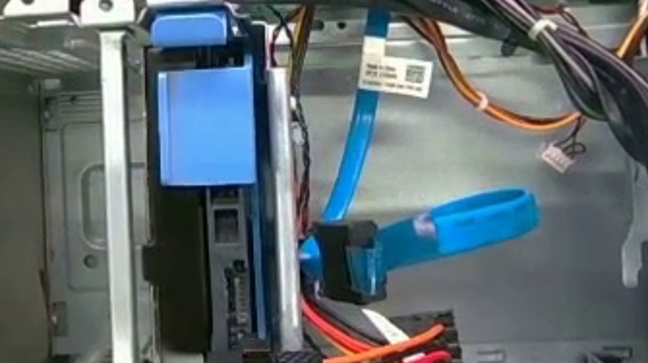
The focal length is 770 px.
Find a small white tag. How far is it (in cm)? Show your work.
Pixel: (383, 74)
Opposite edges: (363, 62), (432, 73)
Span in the image = √((432 − 363)² + (73 − 62)²) = 70 px
True span ≈ 2.4 cm
Depth = focal length × true span ÷ span in the image = 770 × 2.4 ÷ 70 = 26.4 cm
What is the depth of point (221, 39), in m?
0.170
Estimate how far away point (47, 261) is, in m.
0.326
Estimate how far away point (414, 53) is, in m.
0.299
